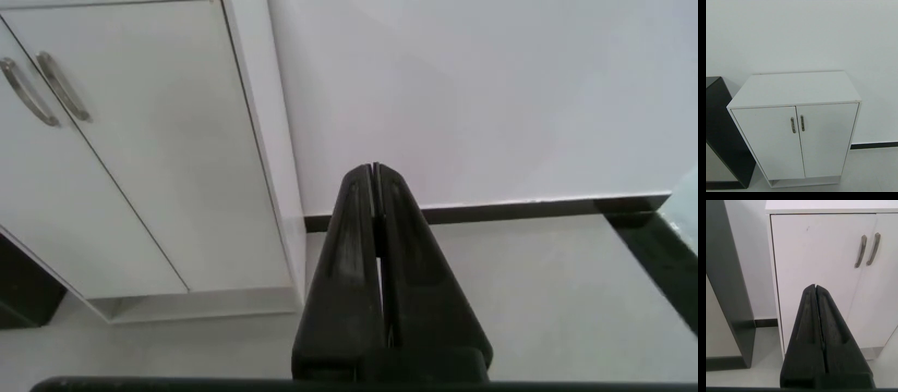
1. Tell me if point (351, 155) is nearer to the camera than 59 centimetres. True or false?
False
